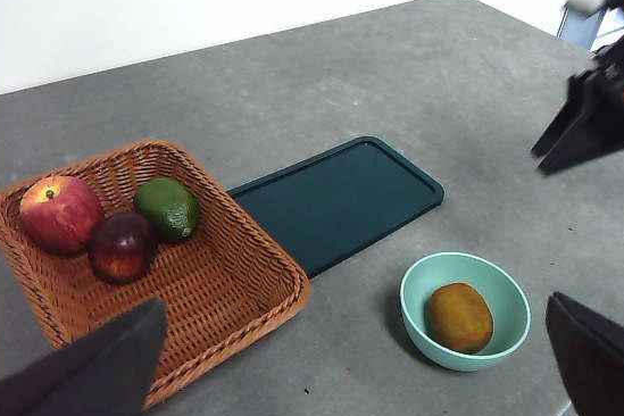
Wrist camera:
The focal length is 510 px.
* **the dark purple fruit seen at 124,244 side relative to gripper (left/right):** left
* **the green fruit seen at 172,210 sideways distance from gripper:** 7.5 in to the left
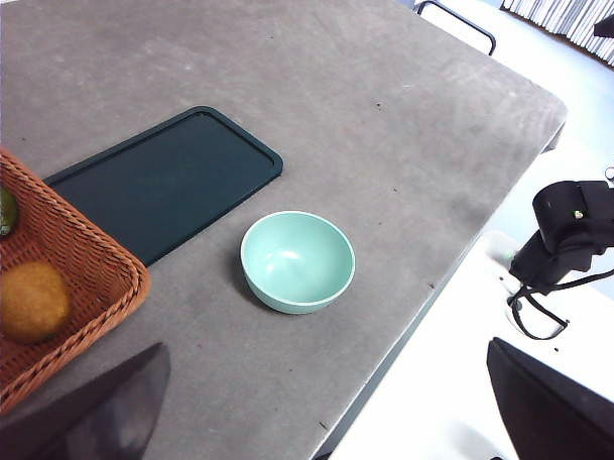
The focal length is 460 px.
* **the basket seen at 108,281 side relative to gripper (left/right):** left
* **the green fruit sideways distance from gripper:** 12.1 in to the left
